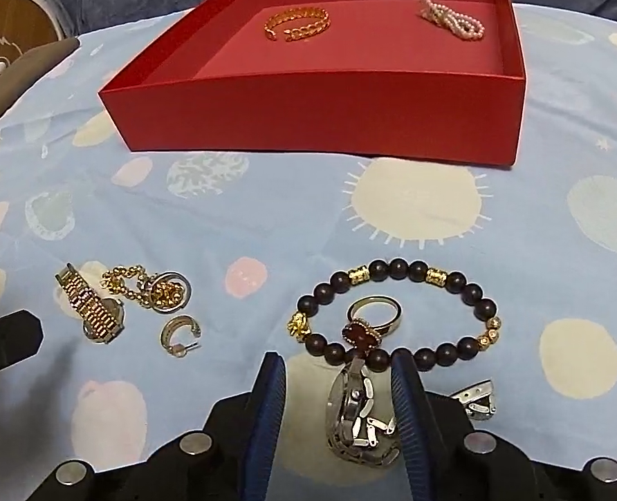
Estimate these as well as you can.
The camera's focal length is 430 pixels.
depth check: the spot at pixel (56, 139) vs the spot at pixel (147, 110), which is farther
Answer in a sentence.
Between the spot at pixel (56, 139) and the spot at pixel (147, 110), the object deeper in the scene is the spot at pixel (56, 139).

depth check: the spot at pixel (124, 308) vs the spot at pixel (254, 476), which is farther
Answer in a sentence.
Between the spot at pixel (124, 308) and the spot at pixel (254, 476), the object deeper in the scene is the spot at pixel (124, 308).

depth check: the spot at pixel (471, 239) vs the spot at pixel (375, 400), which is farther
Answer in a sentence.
Between the spot at pixel (471, 239) and the spot at pixel (375, 400), the object deeper in the scene is the spot at pixel (471, 239).

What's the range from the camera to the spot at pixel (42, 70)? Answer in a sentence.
The image puts the spot at pixel (42, 70) at a depth of 446 mm.

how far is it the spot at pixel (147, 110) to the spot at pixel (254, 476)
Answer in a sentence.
As the crow flies, the spot at pixel (147, 110) to the spot at pixel (254, 476) is 216 mm.

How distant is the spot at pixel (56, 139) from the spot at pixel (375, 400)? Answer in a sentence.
Measured point to point, the spot at pixel (375, 400) and the spot at pixel (56, 139) are 329 mm apart.

